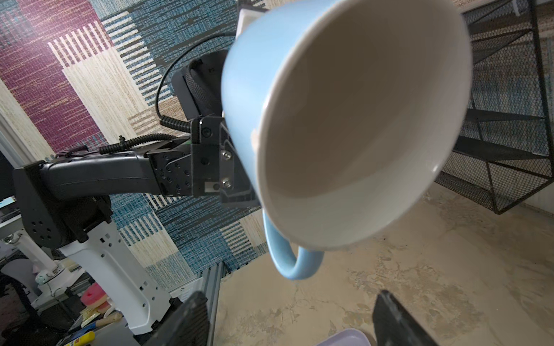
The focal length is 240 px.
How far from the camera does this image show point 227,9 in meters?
0.643

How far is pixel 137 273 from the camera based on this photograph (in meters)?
0.451

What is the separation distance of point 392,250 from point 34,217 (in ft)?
2.125

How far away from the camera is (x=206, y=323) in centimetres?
9.3

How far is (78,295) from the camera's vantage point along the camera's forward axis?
115.0cm

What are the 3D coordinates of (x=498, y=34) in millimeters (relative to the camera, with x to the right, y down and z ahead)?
(365, -213, 374)

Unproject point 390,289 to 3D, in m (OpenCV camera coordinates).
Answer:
(0.225, 0.213, 0.469)

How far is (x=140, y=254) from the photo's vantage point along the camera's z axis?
2.638 feet

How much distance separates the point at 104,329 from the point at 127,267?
550 millimetres

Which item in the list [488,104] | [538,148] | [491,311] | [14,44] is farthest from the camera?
[14,44]

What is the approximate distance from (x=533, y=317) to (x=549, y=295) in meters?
0.045

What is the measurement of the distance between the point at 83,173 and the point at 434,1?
0.428 meters

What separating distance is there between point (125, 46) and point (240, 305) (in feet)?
2.237

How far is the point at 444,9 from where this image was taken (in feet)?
0.213

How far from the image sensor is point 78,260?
0.408 m

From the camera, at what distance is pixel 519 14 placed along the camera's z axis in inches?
13.12

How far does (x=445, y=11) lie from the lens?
0.065 metres

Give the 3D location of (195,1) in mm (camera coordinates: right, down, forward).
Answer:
(-209, -412, 629)

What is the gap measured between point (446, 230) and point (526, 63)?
1.090ft

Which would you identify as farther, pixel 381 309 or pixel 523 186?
pixel 523 186

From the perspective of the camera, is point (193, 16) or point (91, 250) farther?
point (193, 16)

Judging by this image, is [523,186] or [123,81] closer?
[523,186]

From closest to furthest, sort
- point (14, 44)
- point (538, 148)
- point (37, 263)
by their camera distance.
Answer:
point (538, 148) < point (14, 44) < point (37, 263)
